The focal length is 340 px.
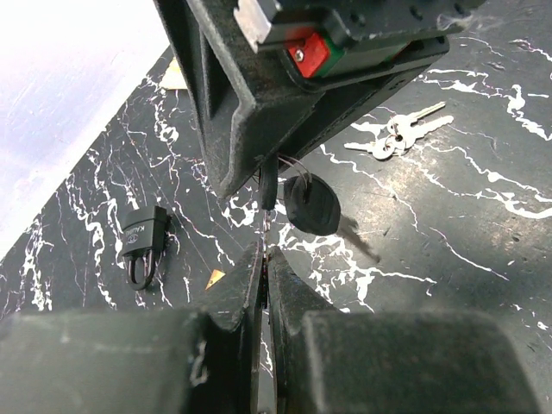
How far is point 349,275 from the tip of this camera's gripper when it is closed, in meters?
0.12

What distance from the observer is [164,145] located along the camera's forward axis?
451mm

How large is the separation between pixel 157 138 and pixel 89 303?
0.23 m

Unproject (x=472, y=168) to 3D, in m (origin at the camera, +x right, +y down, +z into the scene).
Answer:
(0.139, -0.028, 0.229)

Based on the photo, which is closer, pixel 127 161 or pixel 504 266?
pixel 504 266

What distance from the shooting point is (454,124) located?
24.7cm

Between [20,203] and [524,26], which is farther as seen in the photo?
[20,203]

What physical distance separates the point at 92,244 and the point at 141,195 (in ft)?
0.34

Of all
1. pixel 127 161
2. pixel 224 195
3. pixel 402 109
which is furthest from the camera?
pixel 127 161

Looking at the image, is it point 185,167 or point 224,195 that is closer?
point 224,195

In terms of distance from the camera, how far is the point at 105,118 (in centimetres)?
57.8

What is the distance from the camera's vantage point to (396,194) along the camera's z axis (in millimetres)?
252

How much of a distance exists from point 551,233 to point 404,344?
8.68 inches

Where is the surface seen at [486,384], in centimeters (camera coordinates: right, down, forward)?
(1.9, 1.5, 2.9)

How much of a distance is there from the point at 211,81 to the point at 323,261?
19.0cm

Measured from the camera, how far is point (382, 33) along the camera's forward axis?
62 millimetres

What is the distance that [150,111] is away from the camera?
20.03 inches

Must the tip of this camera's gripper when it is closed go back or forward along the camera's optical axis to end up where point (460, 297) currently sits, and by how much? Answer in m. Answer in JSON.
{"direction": "forward", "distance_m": 0.057}

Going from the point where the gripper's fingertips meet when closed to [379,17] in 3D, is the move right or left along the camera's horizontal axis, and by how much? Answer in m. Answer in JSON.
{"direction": "right", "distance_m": 0.022}

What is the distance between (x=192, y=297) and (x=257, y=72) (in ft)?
0.95

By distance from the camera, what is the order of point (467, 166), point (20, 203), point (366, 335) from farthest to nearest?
point (20, 203), point (467, 166), point (366, 335)

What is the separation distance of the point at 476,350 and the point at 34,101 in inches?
25.47

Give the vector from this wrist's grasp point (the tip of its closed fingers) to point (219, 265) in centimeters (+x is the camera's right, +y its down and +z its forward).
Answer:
(-4.6, 3.4, 17.2)

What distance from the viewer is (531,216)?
201 mm

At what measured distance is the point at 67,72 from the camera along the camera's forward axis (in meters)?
0.52

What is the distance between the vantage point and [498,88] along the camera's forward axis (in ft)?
0.79

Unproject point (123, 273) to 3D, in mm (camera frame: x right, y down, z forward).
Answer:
(-172, 76, 397)
